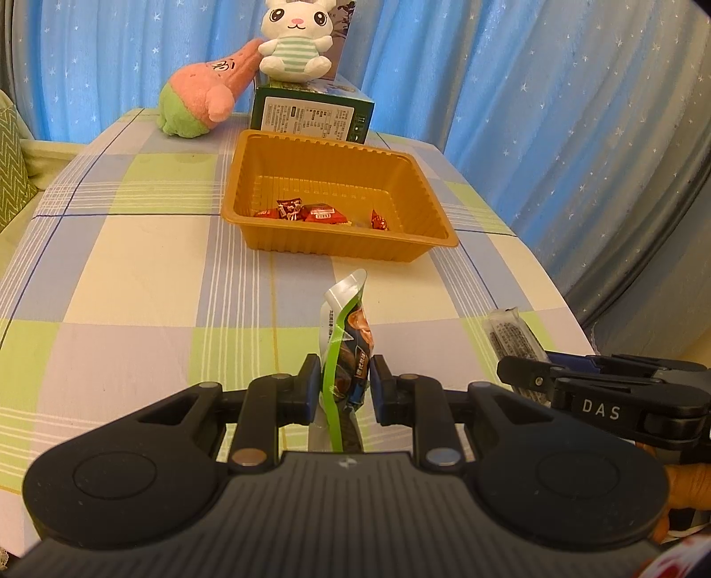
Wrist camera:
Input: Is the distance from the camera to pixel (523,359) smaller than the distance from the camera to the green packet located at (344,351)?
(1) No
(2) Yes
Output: (1)
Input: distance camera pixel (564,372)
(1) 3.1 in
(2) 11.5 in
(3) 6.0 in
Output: (3)
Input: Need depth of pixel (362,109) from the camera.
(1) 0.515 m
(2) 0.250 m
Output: (1)
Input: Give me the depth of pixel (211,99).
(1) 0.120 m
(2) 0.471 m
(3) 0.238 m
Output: (2)
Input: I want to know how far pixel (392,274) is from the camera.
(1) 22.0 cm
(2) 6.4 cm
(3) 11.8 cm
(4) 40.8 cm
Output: (4)
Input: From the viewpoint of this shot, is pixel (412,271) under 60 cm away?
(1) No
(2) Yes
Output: (2)
